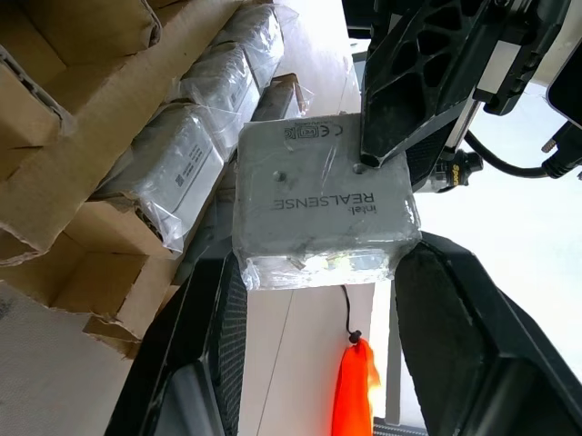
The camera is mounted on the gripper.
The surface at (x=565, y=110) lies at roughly 5.1 in from the camera.
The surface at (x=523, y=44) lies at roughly 4.1 in from the camera.
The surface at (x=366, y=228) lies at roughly 3.4 in from the camera.
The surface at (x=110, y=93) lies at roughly 4.4 in from the camera.
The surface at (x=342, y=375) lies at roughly 16.4 in from the camera.
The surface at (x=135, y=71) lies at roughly 4.7 in from the camera.
